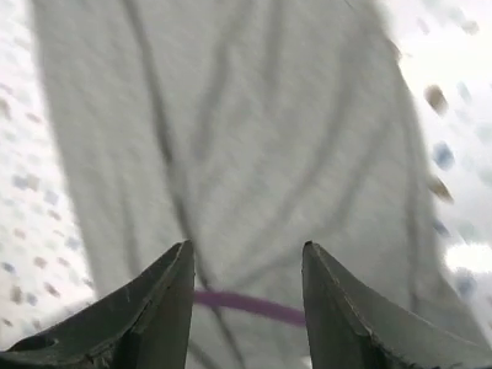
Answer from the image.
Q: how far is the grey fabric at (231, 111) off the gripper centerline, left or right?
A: Left by 0.6 inches.
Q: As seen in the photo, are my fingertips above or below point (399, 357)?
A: Above.
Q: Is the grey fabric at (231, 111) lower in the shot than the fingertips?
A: No.
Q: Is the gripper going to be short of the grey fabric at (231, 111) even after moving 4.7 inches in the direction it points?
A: Yes.
